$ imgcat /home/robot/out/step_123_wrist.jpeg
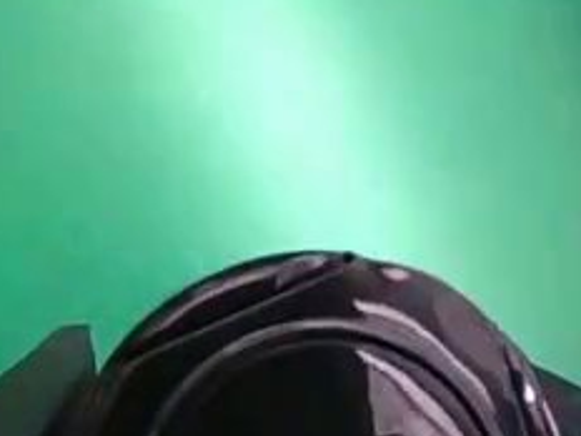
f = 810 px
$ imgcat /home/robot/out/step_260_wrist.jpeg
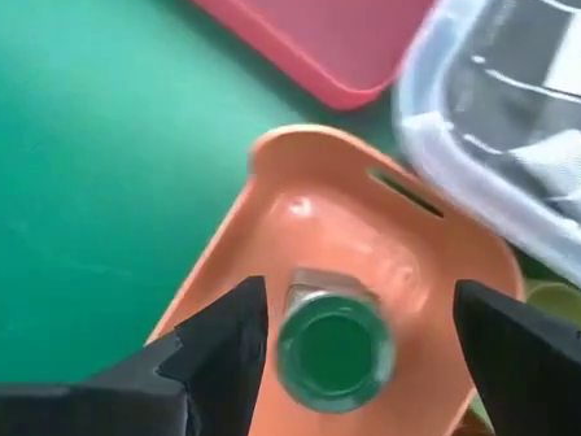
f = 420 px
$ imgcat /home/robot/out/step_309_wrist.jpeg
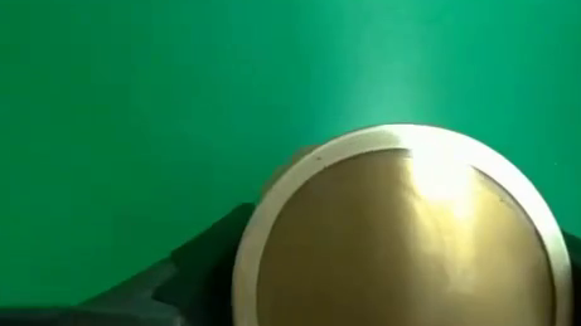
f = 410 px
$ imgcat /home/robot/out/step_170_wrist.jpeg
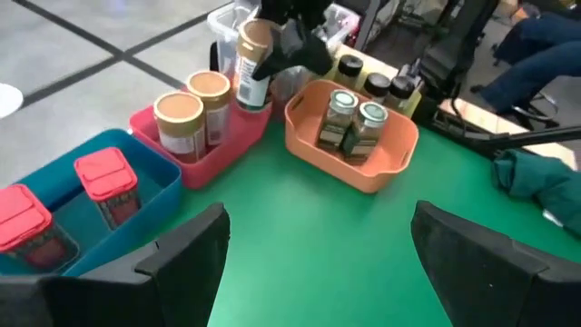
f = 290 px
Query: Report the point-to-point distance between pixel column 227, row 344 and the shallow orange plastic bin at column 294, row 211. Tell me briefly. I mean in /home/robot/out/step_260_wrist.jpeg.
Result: It comes to 19.3cm.
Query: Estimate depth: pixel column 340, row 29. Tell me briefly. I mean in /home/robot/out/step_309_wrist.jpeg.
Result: That's 19.1cm.
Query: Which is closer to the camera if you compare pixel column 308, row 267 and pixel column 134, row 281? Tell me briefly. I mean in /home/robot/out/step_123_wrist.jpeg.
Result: Pretty sure it's pixel column 308, row 267.
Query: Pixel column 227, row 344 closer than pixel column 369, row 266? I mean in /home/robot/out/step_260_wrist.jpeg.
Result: Yes.
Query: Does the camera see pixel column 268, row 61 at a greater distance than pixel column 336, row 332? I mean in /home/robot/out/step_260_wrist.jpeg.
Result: Yes.
